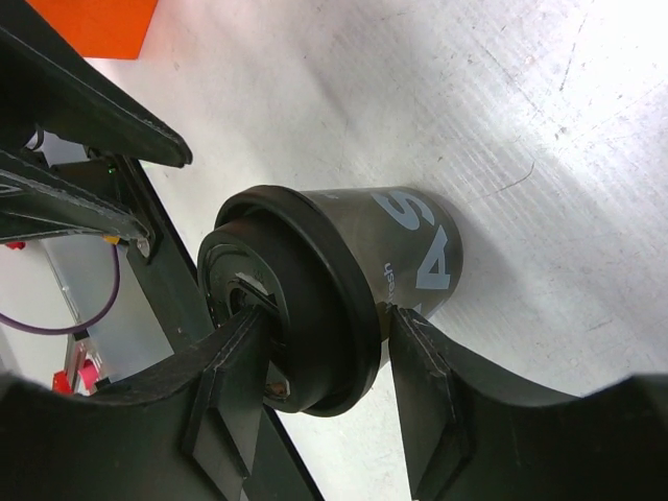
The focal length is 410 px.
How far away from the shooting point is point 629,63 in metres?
0.141

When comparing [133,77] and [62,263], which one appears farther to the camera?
[62,263]

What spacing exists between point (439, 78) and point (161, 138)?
4.92 inches

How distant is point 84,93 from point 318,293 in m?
0.102

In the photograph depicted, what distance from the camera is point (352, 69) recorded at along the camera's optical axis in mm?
221

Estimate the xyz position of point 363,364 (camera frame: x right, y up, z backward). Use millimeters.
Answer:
(10, -36, -127)

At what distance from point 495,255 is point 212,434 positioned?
154 millimetres

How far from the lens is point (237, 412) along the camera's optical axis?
97mm

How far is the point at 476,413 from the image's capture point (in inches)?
2.47

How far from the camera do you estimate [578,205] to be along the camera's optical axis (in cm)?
16.2

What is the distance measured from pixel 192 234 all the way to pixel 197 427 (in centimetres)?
34.5

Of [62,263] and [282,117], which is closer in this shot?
[282,117]

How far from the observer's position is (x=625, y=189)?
150 mm

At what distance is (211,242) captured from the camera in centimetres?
14.2

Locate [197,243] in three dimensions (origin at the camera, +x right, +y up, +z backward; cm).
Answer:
(-12.8, 0.5, -39.1)

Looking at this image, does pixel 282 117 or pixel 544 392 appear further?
pixel 282 117

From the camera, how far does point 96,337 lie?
769 mm
